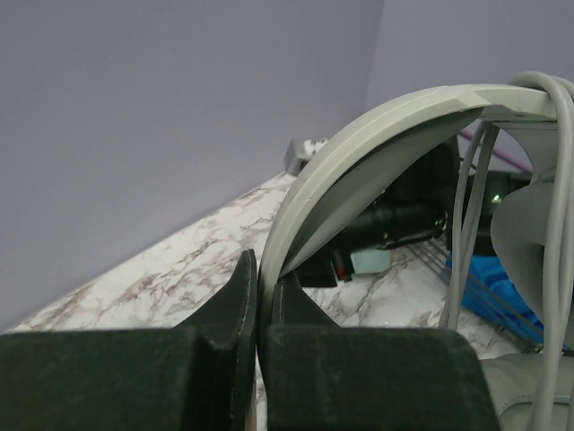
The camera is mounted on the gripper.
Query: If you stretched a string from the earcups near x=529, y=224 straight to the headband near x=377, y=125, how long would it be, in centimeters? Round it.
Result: 11 centimeters
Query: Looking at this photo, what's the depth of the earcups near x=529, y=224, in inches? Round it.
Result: 6 inches
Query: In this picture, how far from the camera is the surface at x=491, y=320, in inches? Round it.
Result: 26 inches
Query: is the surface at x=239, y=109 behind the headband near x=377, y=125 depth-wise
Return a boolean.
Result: true
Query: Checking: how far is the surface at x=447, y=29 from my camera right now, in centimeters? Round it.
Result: 75 centimeters
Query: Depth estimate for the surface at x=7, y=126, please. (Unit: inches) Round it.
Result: 19 inches
